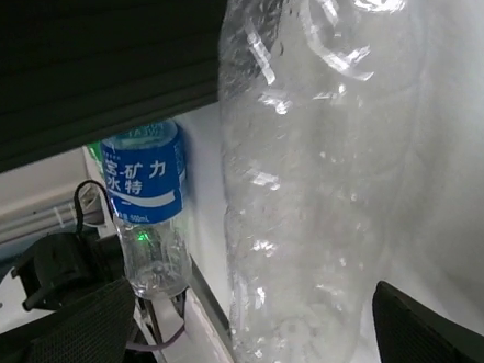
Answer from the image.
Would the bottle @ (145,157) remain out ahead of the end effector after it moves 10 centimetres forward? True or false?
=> true
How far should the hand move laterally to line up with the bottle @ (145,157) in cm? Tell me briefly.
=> 8.9 centimetres left, more or less.
